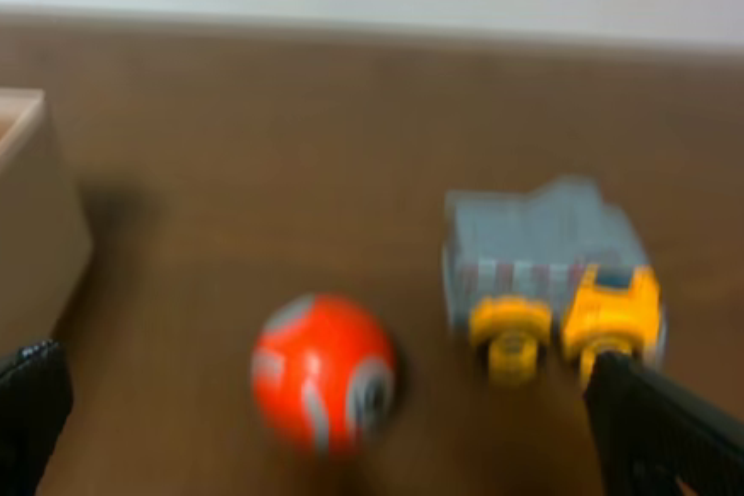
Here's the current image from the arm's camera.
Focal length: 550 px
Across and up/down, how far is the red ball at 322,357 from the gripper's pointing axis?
0.1 cm left; 7.1 cm down
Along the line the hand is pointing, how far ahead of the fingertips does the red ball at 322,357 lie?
about 8.8 cm
